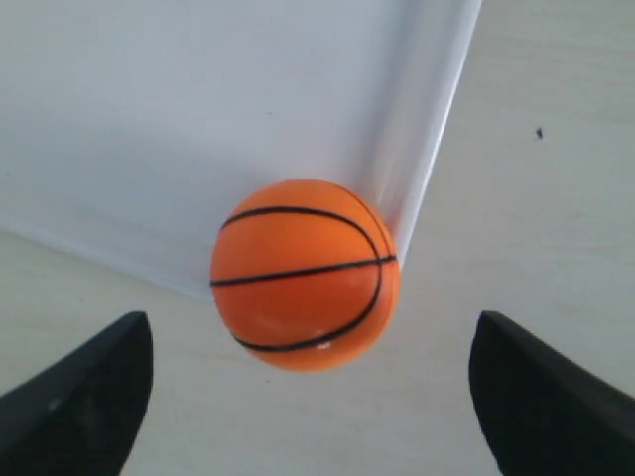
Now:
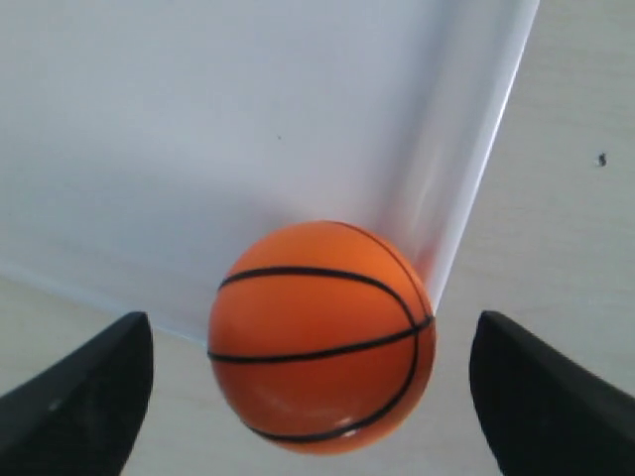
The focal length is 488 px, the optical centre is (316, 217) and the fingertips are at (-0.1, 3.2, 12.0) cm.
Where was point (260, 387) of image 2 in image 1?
[252, 302]
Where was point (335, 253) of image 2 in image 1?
[317, 198]
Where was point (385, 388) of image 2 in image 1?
[353, 305]
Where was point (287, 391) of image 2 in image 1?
[273, 305]
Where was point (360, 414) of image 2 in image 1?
[332, 326]
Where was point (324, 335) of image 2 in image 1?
[306, 259]
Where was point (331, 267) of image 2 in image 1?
[314, 207]
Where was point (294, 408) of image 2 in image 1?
[278, 319]
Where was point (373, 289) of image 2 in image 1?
[346, 226]
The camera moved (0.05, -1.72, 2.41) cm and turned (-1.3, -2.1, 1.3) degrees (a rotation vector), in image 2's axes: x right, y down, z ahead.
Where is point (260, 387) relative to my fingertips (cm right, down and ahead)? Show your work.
Match in image 1: (252, 302)
Lens distortion: small
Without the rotation = (252, 302) rotated by (1.3, 2.1, -1.3) degrees = (272, 292)
Parallax in y = 292 − 387 = -95 px
Pixels from centre = 292 − 217 = 75 px
Depth = (focal length × move down − pixels from centre × move ahead) ÷ parallax = (488 × (-1.72) − 75 × 2.41) ÷ (-95) = (-839.36 − 180.75) ÷ (-95) = -1020.11 ÷ (-95) = 10.7 cm
Right of the camera = (x − centre x) × depth ÷ focal length = (260 − 316) × 10.7 ÷ 488 = -1.2 cm
Down from the camera = (y − centre y) × depth ÷ focal length = (387 − 217) × 10.7 ÷ 488 = 3.7 cm
From the fingertips = (right, down, depth) − fingertips = (-1.2, 3.7, 10.7) − (-0.1, 3.2, 12.0) = (-1.1, 0.5, -1.3) cm
If I closed now, would that point be between the fingertips? yes
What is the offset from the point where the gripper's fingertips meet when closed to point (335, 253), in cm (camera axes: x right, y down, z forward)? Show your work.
Match in image 1: (317, 198)
Lens distortion: small
Without the rotation = (317, 198) rotated by (1.3, 2.1, -1.3) degrees = (334, 187)
Parallax in y = 187 − 253 = -66 px
Pixels from centre = 187 − 217 = -30 px
Depth = (focal length × move down − pixels from centre × move ahead) ÷ parallax = (488 × (-1.72) − (-30) × 2.41) ÷ (-66) = (-839.36 − (-72.3)) ÷ (-66) = -767.06 ÷ (-66) = 11.6 cm
Right of the camera = (x − centre x) × depth ÷ focal length = (335 − 316) × 11.6 ÷ 488 = 0.5 cm
Down from the camera = (y − centre y) × depth ÷ focal length = (253 − 217) × 11.6 ÷ 488 = 0.9 cm
From the fingertips = (right, down, depth) − fingertips = (0.5, 0.9, 11.6) − (-0.1, 3.2, 12.0) = (0.6, -2.3, -0.4) cm
If I closed now, would that point be between the fingertips? no
